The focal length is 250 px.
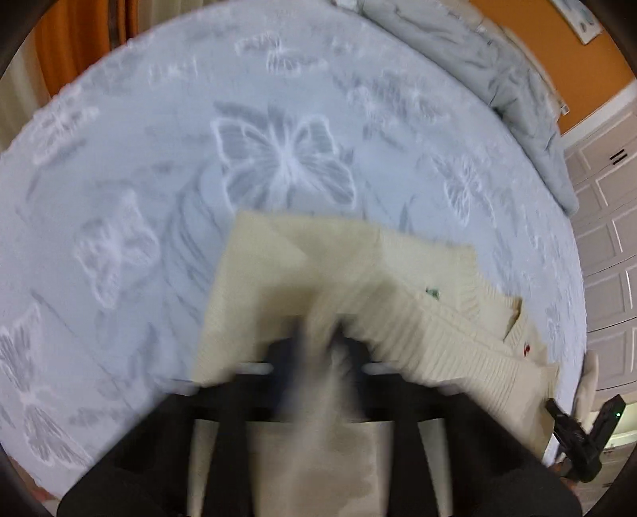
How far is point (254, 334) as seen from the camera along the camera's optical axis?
0.130m

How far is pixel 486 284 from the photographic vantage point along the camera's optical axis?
23.9 cm

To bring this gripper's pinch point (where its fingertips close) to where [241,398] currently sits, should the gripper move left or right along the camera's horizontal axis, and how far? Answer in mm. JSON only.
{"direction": "left", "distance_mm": 23}

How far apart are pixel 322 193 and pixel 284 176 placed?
0.033 m

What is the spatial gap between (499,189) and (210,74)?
48.8cm

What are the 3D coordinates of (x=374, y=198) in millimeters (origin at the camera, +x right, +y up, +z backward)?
(50, 53, -210)

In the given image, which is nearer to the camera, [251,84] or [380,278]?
[380,278]

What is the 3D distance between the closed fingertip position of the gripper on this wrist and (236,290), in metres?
0.048

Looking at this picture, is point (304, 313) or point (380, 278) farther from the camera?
point (380, 278)

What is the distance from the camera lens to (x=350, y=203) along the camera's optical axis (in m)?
0.197

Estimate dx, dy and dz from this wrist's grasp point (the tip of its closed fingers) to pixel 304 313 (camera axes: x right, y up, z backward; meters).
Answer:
(-0.007, 0.002, -0.011)

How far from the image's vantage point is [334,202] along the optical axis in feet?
0.628

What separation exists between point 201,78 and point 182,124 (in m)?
0.080

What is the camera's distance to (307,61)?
0.256 meters

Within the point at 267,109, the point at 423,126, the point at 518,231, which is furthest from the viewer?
the point at 518,231

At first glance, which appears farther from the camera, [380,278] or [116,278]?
[380,278]

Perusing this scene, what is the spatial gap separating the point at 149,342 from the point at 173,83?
24.2cm

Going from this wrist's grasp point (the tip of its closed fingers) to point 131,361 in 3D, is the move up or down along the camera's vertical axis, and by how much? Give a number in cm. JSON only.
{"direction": "down", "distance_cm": 2.7}

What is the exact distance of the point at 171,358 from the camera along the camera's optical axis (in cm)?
11.7

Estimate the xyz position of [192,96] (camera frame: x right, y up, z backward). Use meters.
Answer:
(-0.119, 0.156, -0.174)

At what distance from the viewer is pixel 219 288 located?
13.0 cm

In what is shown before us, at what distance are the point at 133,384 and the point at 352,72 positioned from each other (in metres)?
0.431

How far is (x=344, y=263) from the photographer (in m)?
0.163

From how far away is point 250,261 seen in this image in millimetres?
139

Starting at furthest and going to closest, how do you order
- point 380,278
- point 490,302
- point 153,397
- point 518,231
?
point 518,231, point 490,302, point 380,278, point 153,397

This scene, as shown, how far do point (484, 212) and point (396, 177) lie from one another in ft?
0.573

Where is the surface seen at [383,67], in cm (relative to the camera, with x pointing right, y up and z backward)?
(12.2, 35.6, -34.0)
